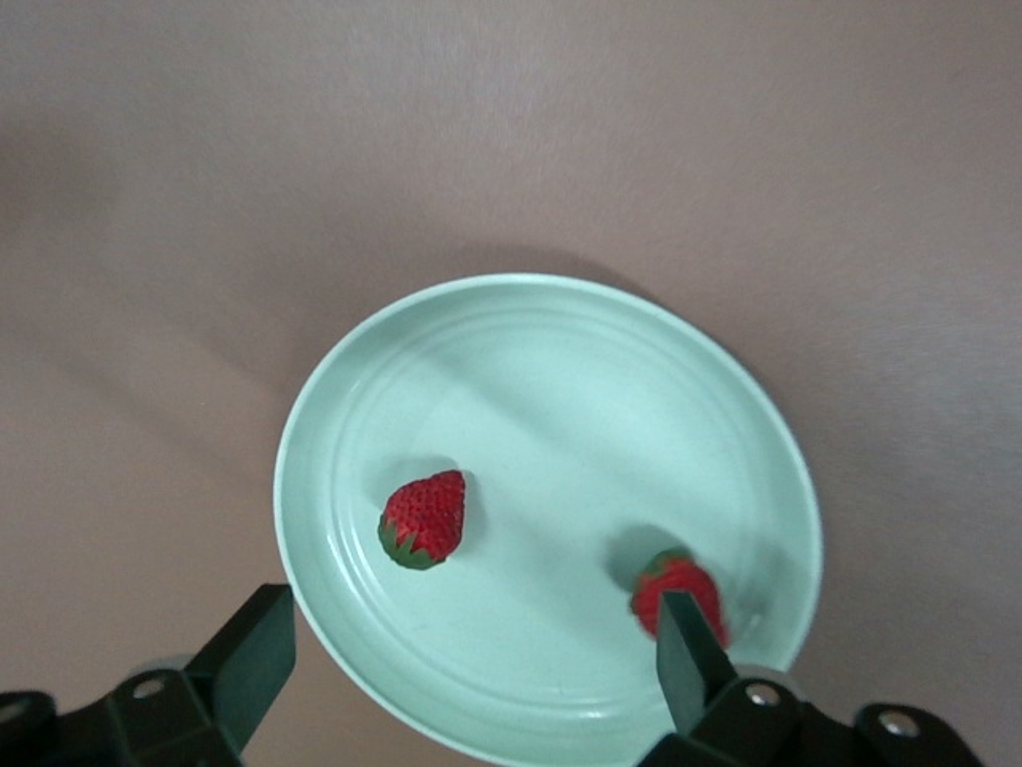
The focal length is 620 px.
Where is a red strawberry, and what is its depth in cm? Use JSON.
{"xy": [423, 515], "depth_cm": 22.7}
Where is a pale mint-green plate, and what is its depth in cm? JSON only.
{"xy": [609, 435], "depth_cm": 22.5}
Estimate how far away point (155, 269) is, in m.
0.254
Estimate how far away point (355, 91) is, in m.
0.217
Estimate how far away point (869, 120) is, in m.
0.186
